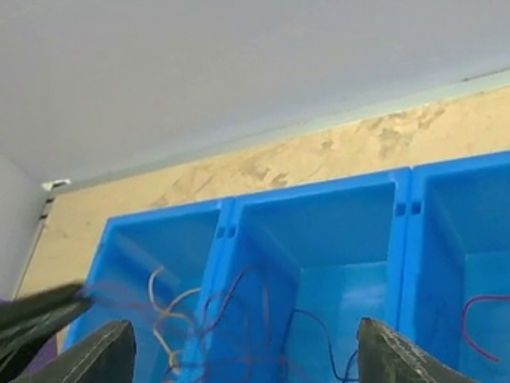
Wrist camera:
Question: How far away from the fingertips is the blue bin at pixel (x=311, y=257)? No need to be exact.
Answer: approximately 40 cm

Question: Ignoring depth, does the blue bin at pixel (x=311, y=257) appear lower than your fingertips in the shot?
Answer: no

